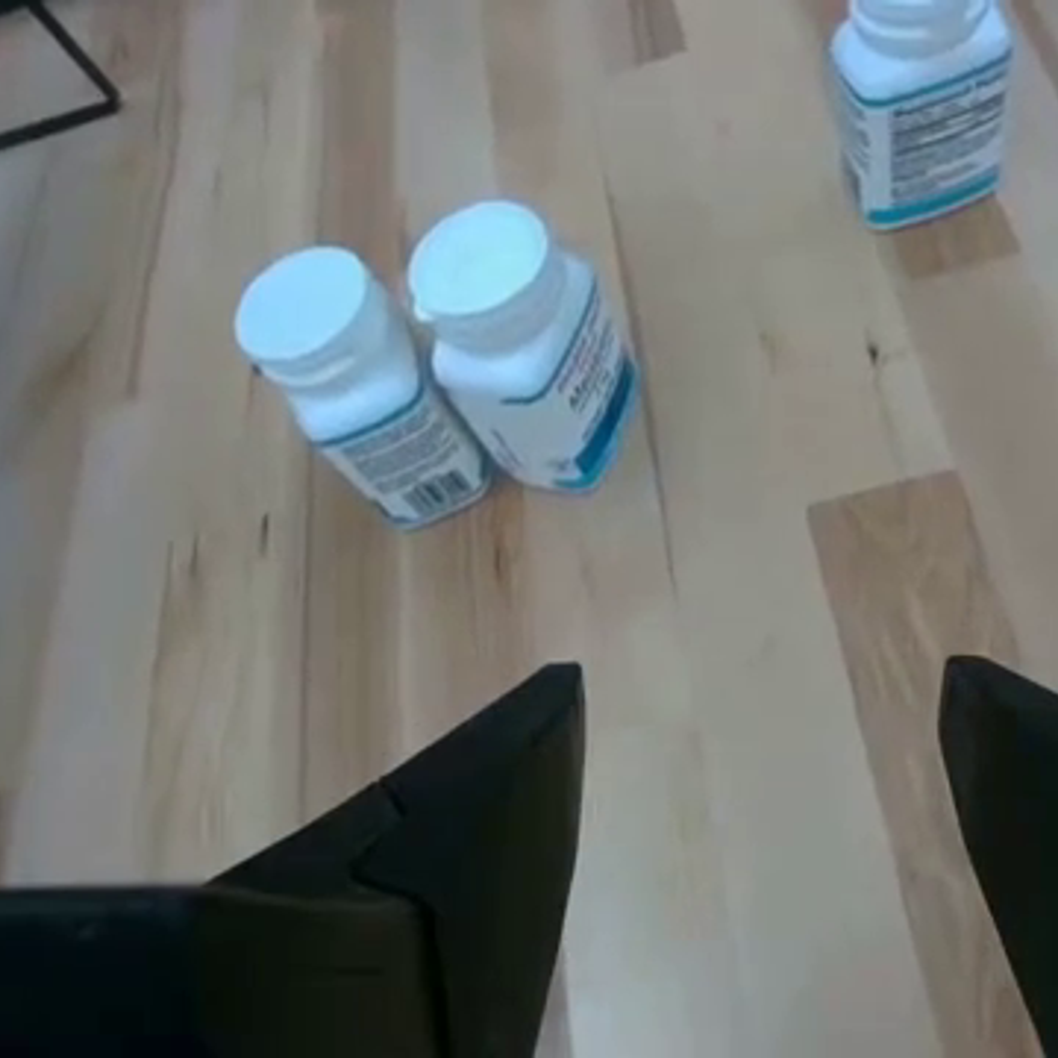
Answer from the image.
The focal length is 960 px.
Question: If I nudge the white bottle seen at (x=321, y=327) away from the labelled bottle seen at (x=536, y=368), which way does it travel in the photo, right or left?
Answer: Left

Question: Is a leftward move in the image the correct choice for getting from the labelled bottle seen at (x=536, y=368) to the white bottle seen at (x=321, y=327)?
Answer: Yes

